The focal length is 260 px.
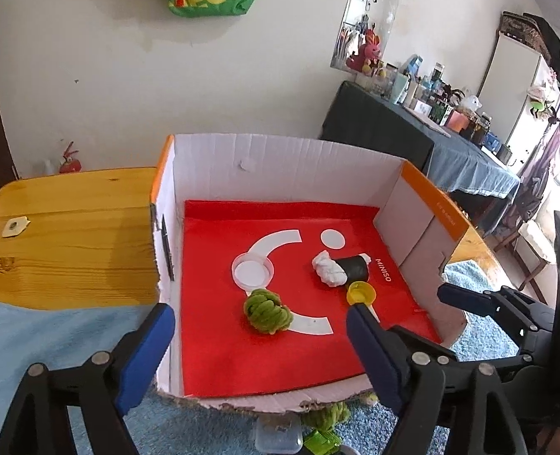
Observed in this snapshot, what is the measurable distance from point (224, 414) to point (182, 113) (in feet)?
4.028

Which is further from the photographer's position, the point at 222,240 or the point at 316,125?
the point at 316,125

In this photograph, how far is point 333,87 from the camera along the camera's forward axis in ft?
3.942

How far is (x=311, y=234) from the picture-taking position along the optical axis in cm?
31.7

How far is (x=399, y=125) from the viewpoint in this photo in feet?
2.842

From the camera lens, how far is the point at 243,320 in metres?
0.215

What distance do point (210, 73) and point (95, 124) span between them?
0.614m

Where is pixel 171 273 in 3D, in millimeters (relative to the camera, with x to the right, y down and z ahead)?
(-102, 43, 224)

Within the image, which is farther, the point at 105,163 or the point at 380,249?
the point at 105,163

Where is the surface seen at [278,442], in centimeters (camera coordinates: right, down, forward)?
(0.2, 15.4, 13.7)

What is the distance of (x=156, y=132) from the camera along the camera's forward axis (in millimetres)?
1095

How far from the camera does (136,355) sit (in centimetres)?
6.6

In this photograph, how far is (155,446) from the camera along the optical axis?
4.75 inches

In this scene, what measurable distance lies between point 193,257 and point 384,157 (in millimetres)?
251

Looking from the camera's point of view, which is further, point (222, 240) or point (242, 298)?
point (222, 240)

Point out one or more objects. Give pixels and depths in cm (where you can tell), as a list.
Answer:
- shallow cardboard box (285, 165): 27.7 cm
- blue towel (42, 336)
- clear container (278, 435)
- wooden table (63, 240): 23.1 cm
- clear round lid (252, 270)
- red liner (226, 357): 18.5 cm

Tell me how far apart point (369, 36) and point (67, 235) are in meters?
1.458

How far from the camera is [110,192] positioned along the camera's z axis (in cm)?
30.7
